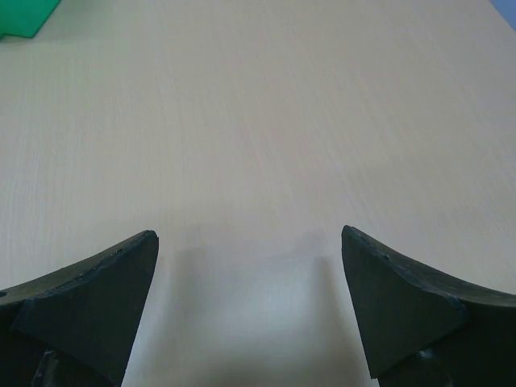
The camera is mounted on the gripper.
[request] Would moving the gripper 7 cm in its pointing direction leave it still before the green plastic bin at pixel (x=22, y=16)?
(A) Yes (B) No
[reply] (A) Yes
[request] Operator question: is the green plastic bin at pixel (x=22, y=16) on the right of the gripper?
(A) No (B) Yes
[reply] (A) No
